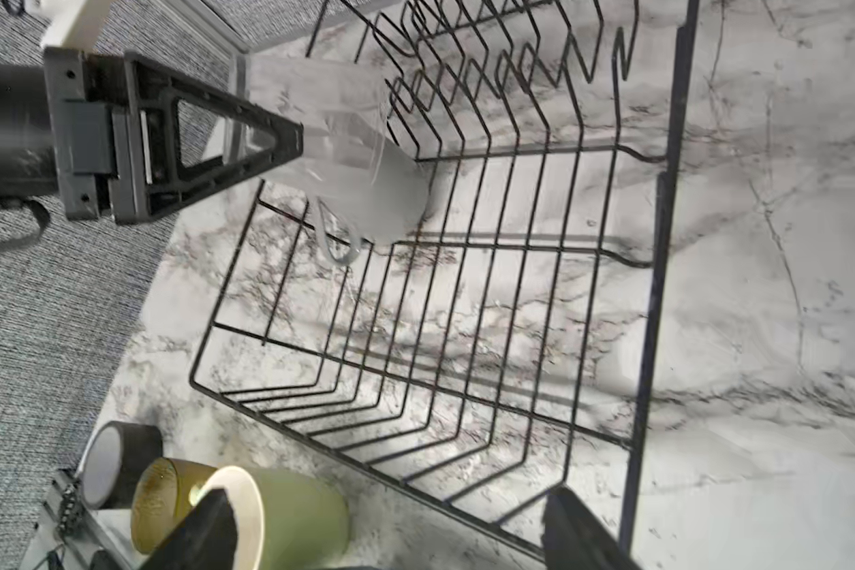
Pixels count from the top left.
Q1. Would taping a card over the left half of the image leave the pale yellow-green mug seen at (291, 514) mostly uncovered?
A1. no

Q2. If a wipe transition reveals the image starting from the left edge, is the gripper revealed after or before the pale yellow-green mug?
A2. after

